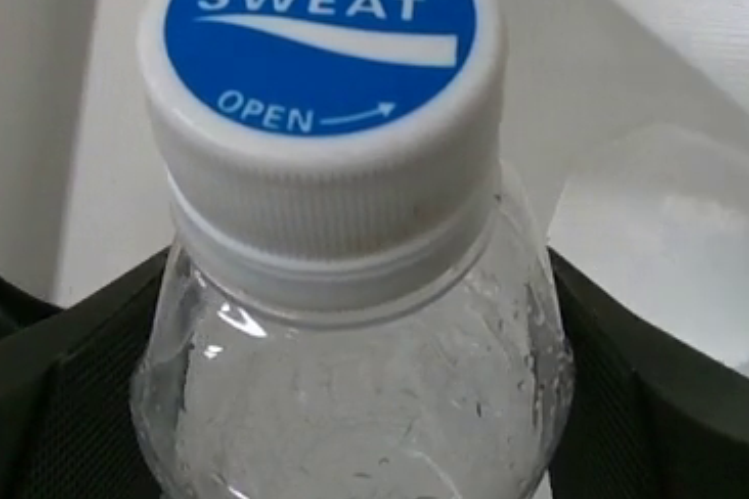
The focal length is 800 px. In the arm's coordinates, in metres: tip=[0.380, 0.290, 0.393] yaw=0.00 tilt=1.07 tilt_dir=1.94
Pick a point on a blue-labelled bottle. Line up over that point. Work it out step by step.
Blue-labelled bottle: at (353, 385)
Spot straight below the gripper: (743, 236)
Error right in the picture ≈ 0.028 m (measured in the arm's xy plane; from this camera angle, the point appears left of the landing spot)
Error up in the picture ≈ -0.014 m
Picture right, in the arm's axes = (cos(yaw), sin(yaw)) = (cos(0.00), sin(0.00)) = (1.000, 0.000)
Picture up, in the arm's axes = (-sin(yaw), cos(yaw)) = (0.000, 1.000)
Move = error right × picture right + error up × picture up = 0.028 × (1.000, 0.000) + (-0.014) × (0.000, 1.000) = (0.028, -0.014) m
Target = tip + move = (0.380, 0.290) + (0.028, -0.014) = (0.408, 0.276) m
Distance to move = √(0.028² + (-0.014)²) = 0.031 m
Lined up before the move (within 0.02 m)? 0.031 ≥ 0.02, so no
